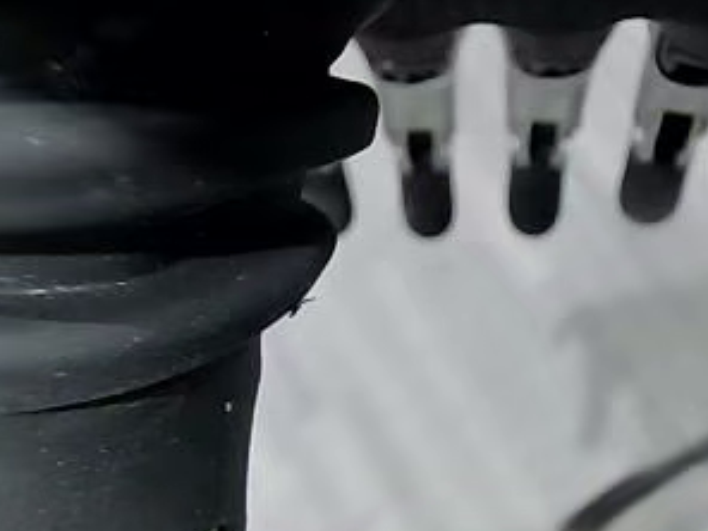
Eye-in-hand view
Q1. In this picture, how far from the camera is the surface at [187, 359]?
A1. Around 62 mm

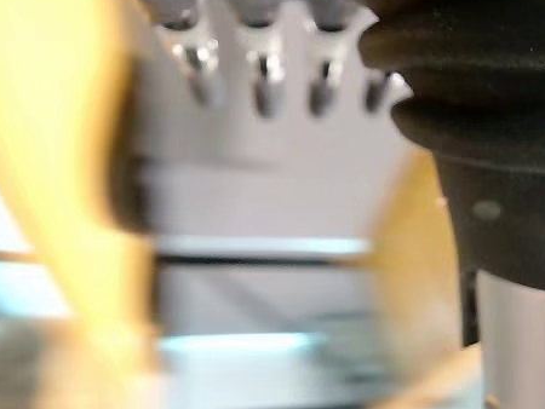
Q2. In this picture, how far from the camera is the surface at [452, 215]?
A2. Around 84 mm

